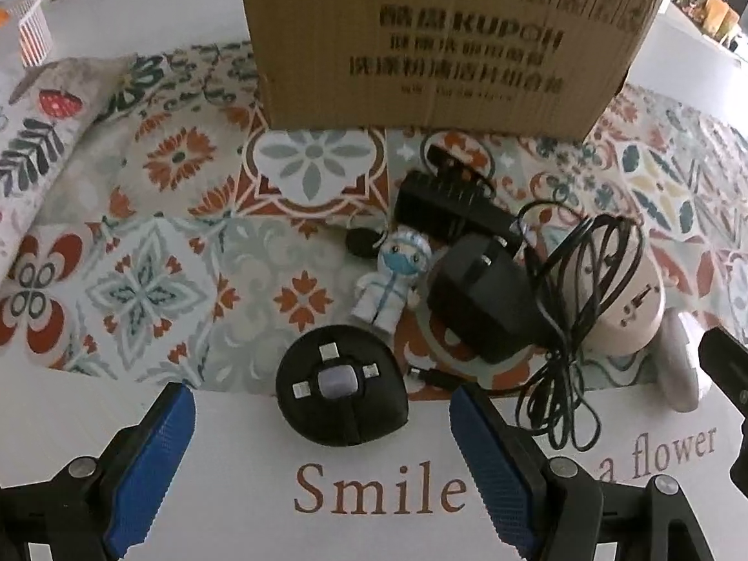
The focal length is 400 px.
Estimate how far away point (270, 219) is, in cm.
22.3
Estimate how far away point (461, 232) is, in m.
0.197
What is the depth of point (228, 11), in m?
0.331
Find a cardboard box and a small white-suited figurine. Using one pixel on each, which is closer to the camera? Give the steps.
Cardboard box: pixel (399, 0), depth ≈ 15.4 cm
Small white-suited figurine: pixel (385, 292), depth ≈ 18.4 cm
Compare the depths: 15.4 < 18.4
Closer: cardboard box
